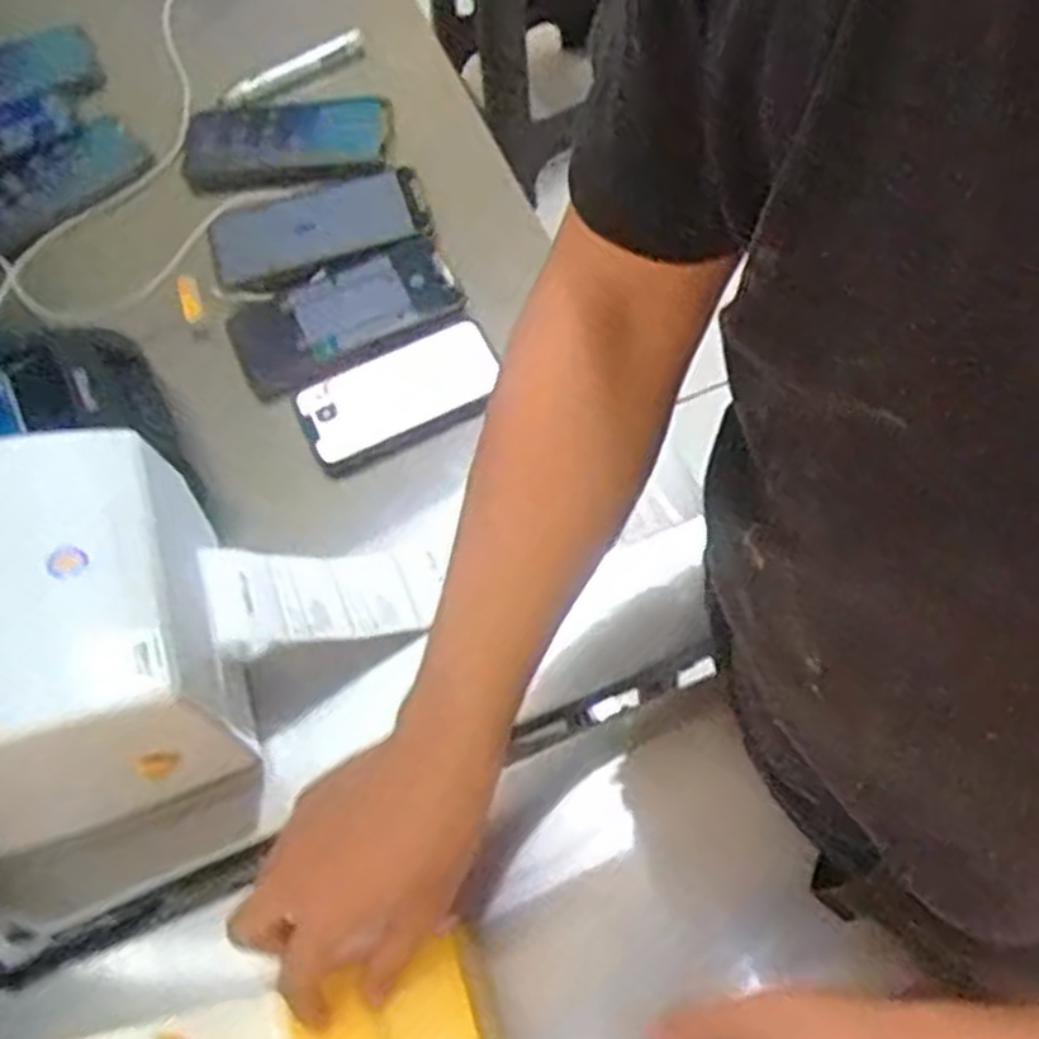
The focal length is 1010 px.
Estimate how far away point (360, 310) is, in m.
0.741
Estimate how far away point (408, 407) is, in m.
0.710
